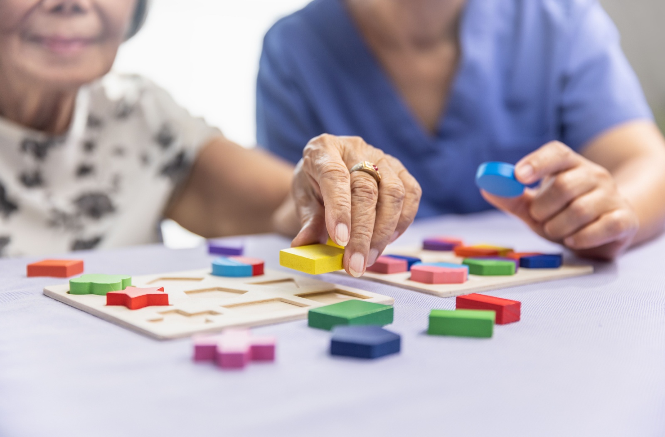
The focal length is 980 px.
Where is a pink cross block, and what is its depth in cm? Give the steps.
Location: (233, 348)
Edges: (194, 348), (274, 348)
Apparent size = 274 - 194 = 80 px
True size: about 4.2 cm
Distance = focal length * true size / apparent size = 980 * 4.2 / 80 = 51.5 cm
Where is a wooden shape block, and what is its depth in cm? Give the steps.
Location: (350, 314)
Edges: (307, 317), (392, 311)
Apparent size = sqrt((392 - 307)^2 + (317 - 311)^2) = 85 px
True size: about 5.0 cm
Distance = focal length * true size / apparent size = 980 * 5.0 / 85 = 57.6 cm
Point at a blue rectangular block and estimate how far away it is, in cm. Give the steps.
Location: (364, 341)
Edges: (331, 340), (400, 342)
Apparent size = sqrt((400 - 331)^2 + (342 - 340)^2) = 69 px
True size: about 3.8 cm
Distance = focal length * true size / apparent size = 980 * 3.8 / 69 = 54.0 cm
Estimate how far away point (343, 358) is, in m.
0.53
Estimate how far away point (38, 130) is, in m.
0.97
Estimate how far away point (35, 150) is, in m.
0.96
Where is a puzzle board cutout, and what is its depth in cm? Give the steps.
Location: (217, 300)
Edges: (46, 295), (390, 298)
Apparent size = sqrt((390 - 46)^2 + (298 - 295)^2) = 344 px
True size: about 22.0 cm
Distance = focal length * true size / apparent size = 980 * 22.0 / 344 = 62.7 cm
